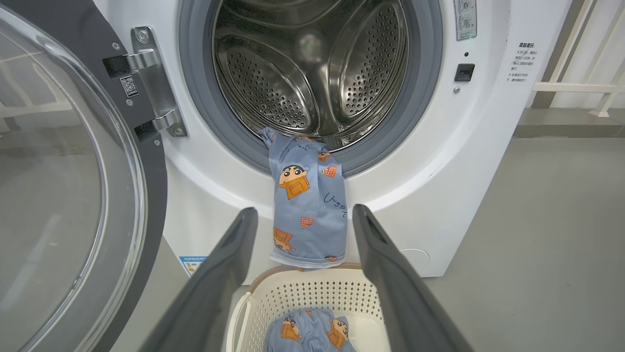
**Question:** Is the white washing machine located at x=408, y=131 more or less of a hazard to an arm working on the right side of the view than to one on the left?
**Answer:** more

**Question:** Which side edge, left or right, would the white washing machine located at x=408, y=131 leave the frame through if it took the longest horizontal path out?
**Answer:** left

